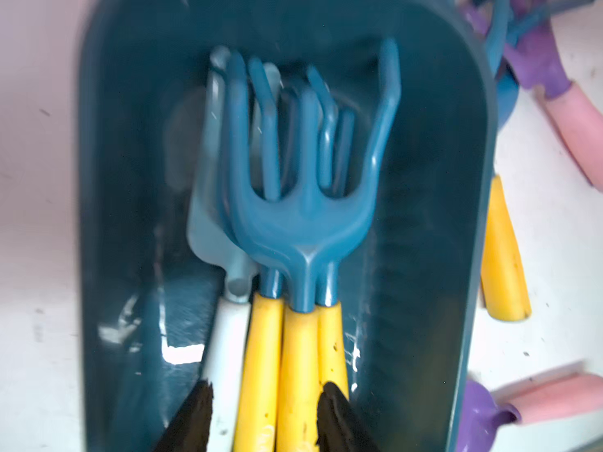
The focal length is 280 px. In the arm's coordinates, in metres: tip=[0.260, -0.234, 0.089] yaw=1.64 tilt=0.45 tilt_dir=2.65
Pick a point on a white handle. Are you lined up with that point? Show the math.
White handle: at (224, 341)
Where the gripper would land: (237, 330)
Gap right in the image ≈ -0.007 m
Gap up in the image ≈ -0.006 m
Image right, in the arm's axes = (cos(yaw), sin(yaw)) = (cos(1.64), sin(1.64)) = (-0.069, 0.998)
Image up, in the arm's axes = (-sin(yaw), cos(yaw)) = (-0.998, -0.069)
Move = gap right × image right + gap up × image up = -0.007 × (-0.069, 0.998) + (-0.006) × (-0.998, -0.069) = (0.006, -0.007) m
Target = tip + move = (0.260, -0.234) + (0.006, -0.007) = (0.266, -0.241) m
Distance to move = √(0.006² + (-0.007)²) = 0.009 m
Lined up (within 0.02 m)? 0.009 < 0.02, so yes
